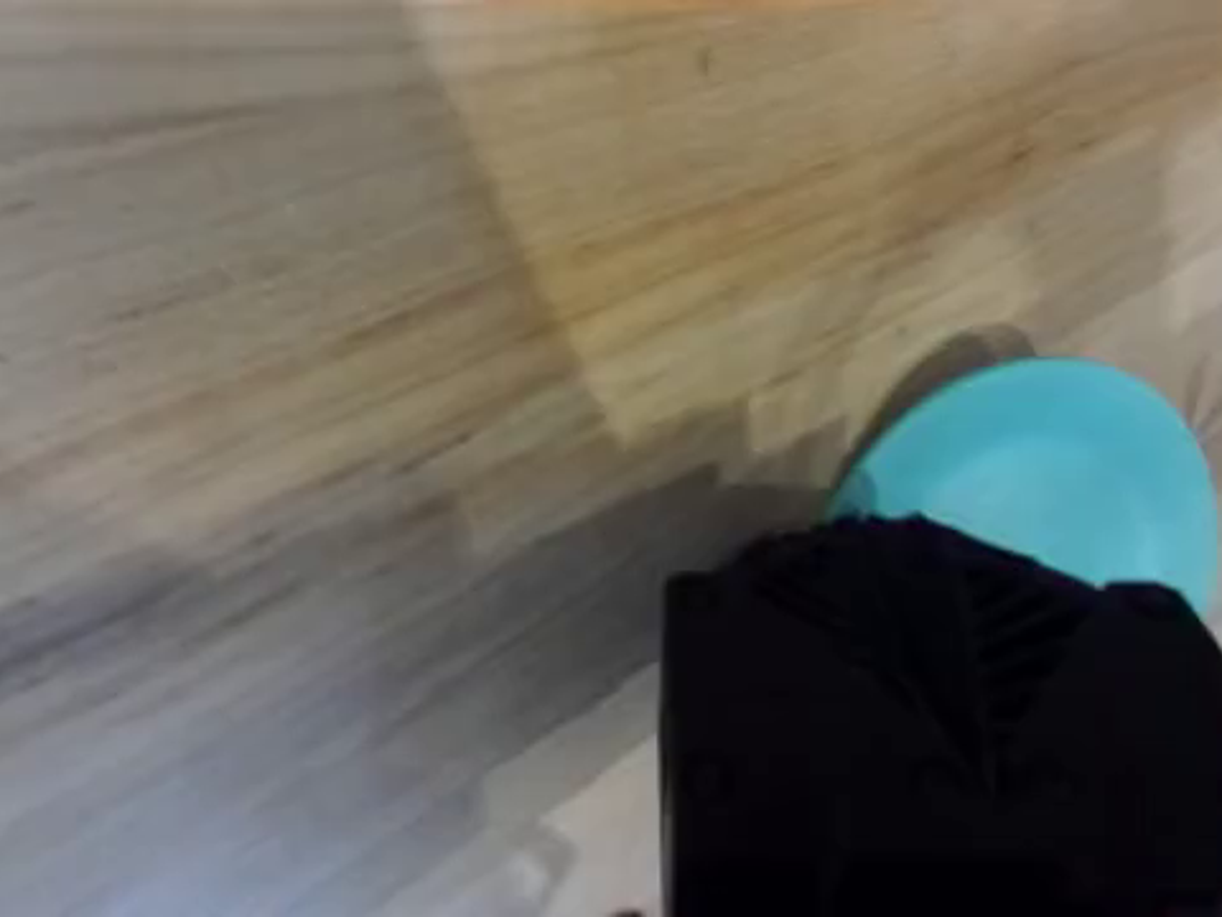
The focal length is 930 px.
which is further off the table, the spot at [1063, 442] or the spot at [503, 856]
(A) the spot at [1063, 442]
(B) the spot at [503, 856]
(A) the spot at [1063, 442]
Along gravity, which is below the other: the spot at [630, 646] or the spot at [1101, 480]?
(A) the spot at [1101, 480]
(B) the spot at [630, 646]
(B) the spot at [630, 646]
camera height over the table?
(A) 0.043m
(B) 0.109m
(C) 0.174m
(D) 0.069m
(B) 0.109m
